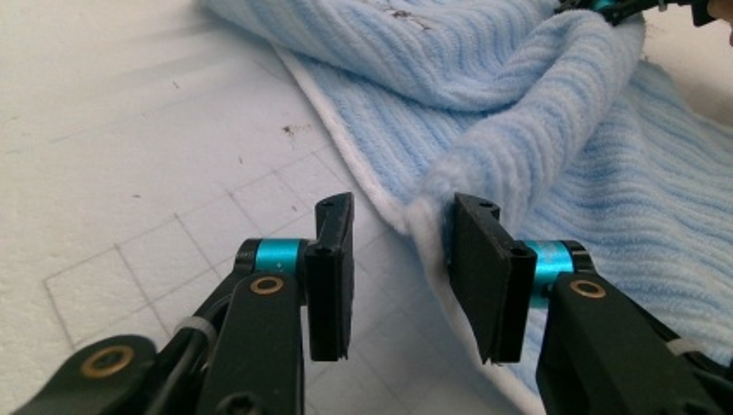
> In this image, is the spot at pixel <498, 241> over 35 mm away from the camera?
Yes.
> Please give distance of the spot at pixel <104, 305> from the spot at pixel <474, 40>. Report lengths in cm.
19.8 cm.
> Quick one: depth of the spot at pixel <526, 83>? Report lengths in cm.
19.2 cm.
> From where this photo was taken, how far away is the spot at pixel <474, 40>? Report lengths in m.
0.197 m.
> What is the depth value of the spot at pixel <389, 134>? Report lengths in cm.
17.2 cm.
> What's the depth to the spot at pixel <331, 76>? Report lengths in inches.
7.5 in.
